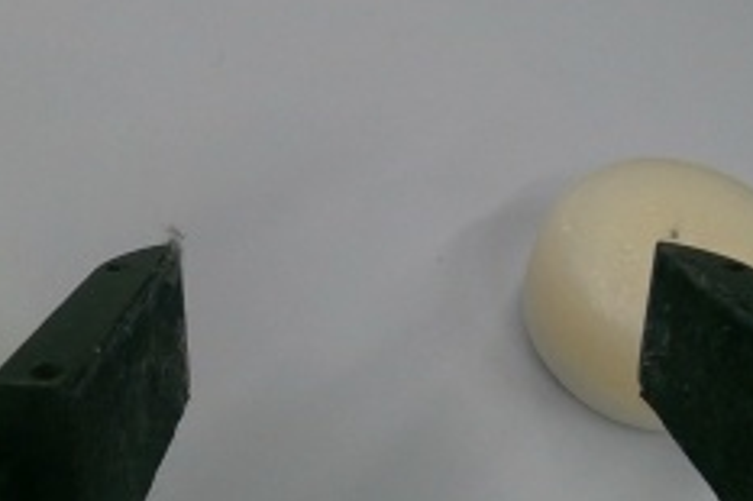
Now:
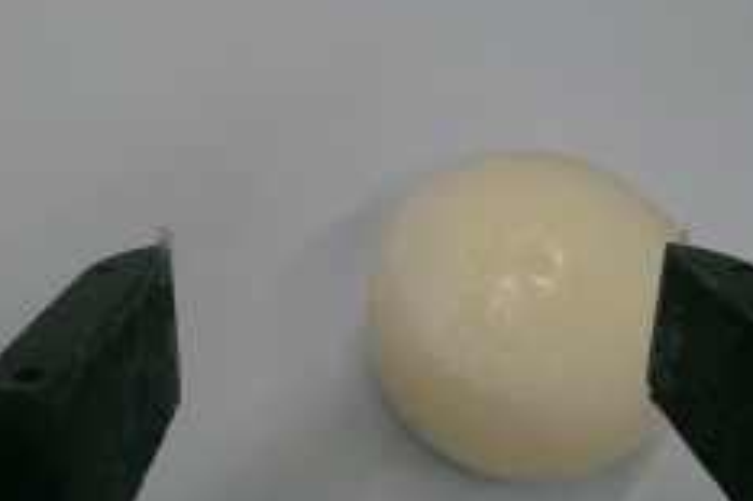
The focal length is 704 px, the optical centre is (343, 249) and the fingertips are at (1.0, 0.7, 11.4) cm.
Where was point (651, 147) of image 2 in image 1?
out of view
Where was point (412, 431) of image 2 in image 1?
[566, 389]
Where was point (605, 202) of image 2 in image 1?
[744, 198]
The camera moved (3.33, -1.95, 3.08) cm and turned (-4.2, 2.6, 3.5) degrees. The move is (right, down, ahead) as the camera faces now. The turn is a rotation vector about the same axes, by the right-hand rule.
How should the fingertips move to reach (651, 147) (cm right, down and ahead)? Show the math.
Same point in image 1: out of view, so can't triangulate
Depth ~ 19.7 cm
Right of the camera = (x - centre x) * depth / focal length = (651 - 343) * 19.7 / 704 = 8.6 cm
Down from the camera = (y - centre y) * depth / focal length = (147 - 249) * 19.7 / 704 = -2.9 cm
From the fingertips = (right, down, depth) - fingertips = (8.6, -2.9, 19.7) - (1.0, 0.7, 11.4) = (7.6, -3.6, 8.3) cm
If I closed now, would that point be between the fingertips? no
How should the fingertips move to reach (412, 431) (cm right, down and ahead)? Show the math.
Same point in image 1: (566, 389)
Lens distortion: small
Without the rotation = (566, 389) rotated by (4.2, -2.6, -3.5) degrees = (535, 322)
Disparity in x = 535 - 412 = 123 px
Pixels from centre = 535 - 343 = 192 px
Depth = (focal length * move right - pixels from centre * move ahead) / disparity = (704 * 3.33 - 192 * 3.08) / 123 = (2344.32 - 591.36) / 123 = 1752.96 / 123 = 14.3 cm
Right of the camera = (x - centre x) * depth / focal length = (412 - 343) * 14.3 / 704 = 1.4 cm
Down from the camera = (y - centre y) * depth / focal length = (431 - 249) * 14.3 / 704 = 3.7 cm
From the fingertips = (right, down, depth) - fingertips = (1.4, 3.7, 14.3) - (1.0, 0.7, 11.4) = (0.4, 3.0, 2.9) cm
If I closed now, would that point be between the fingertips? no
